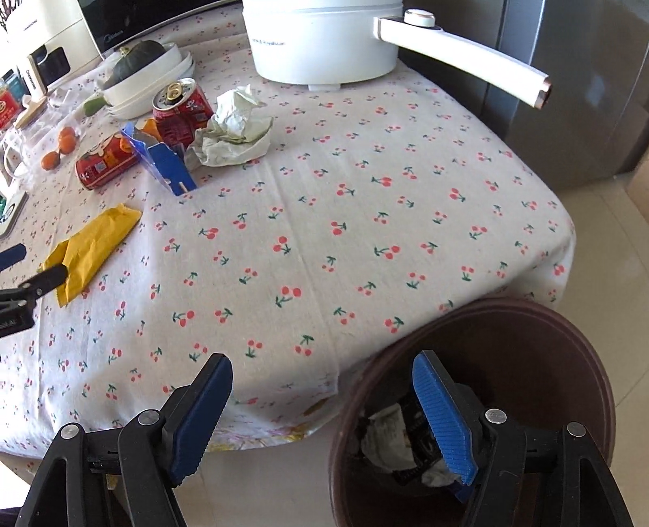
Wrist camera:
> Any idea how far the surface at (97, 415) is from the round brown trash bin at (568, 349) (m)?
0.409 m
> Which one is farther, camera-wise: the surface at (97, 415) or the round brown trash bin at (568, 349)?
the round brown trash bin at (568, 349)
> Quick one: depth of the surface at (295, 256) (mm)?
209 mm
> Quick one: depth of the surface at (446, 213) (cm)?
22.1 cm
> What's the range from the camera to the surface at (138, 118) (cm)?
36.5 cm
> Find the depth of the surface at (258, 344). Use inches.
7.0 in
